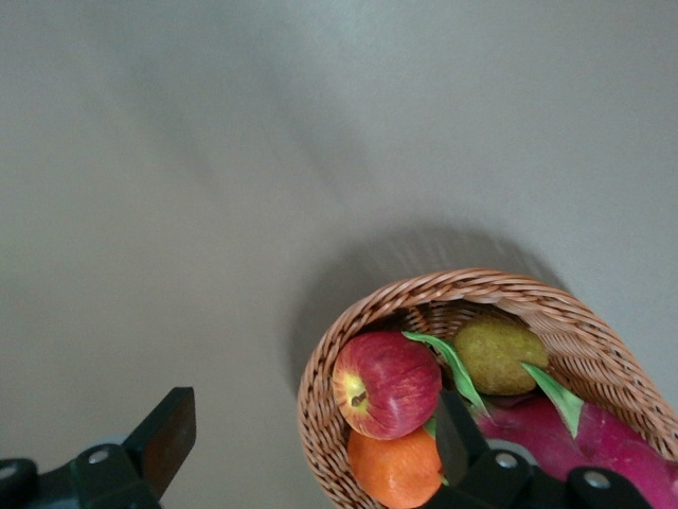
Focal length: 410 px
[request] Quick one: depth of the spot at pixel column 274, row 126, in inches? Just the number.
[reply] 12.8
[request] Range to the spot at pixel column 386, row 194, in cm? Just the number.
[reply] 32.5
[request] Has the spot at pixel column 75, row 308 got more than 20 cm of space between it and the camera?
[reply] yes
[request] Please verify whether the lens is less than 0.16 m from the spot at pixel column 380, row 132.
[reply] no
